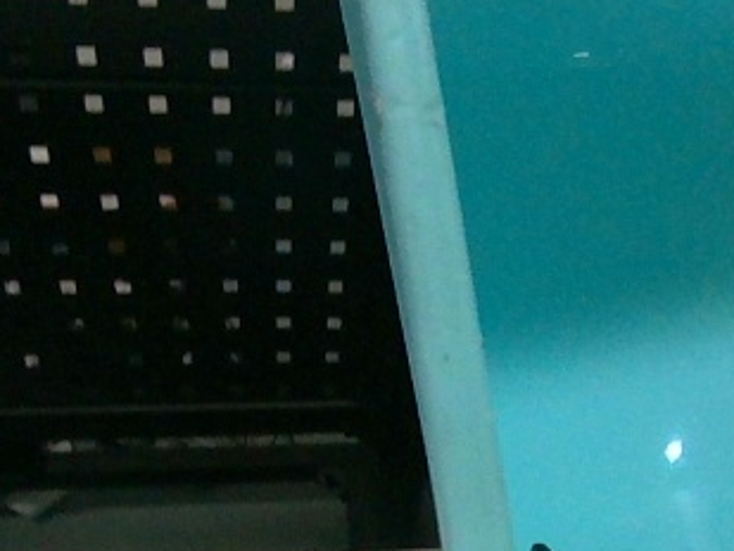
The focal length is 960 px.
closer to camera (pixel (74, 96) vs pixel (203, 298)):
pixel (74, 96)
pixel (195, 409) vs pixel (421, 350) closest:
pixel (421, 350)
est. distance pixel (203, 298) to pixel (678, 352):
55.1 cm
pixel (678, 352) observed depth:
16.2 cm
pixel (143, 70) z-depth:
55.4 cm
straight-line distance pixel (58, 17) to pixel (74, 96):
4.9 cm
